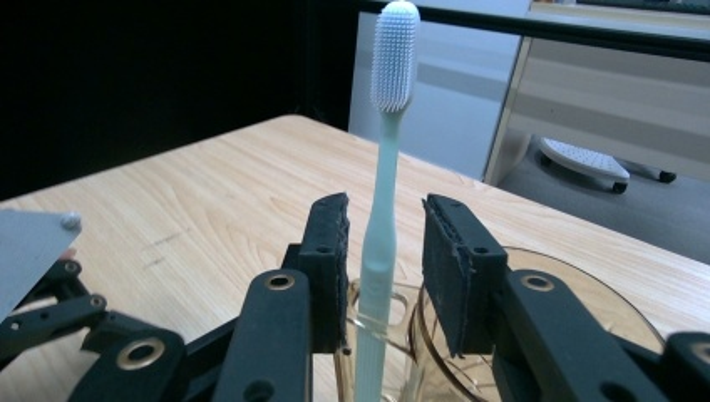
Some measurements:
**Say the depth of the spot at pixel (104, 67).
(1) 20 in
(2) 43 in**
(2)

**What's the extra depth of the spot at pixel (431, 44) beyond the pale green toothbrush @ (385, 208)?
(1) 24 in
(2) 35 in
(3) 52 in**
(3)

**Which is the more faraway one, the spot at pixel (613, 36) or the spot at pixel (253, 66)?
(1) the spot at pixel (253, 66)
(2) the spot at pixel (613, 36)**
(1)

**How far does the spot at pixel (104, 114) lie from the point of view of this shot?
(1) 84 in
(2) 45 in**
(2)

